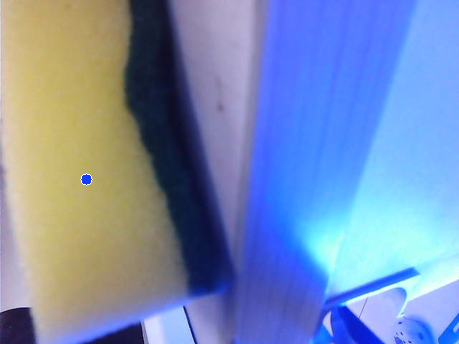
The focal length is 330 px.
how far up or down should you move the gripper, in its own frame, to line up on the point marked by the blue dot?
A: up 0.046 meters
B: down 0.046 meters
A: up 0.046 meters

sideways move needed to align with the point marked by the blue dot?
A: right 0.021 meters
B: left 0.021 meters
B: left 0.021 meters

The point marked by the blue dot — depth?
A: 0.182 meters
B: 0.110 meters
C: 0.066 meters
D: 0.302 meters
C: 0.066 meters

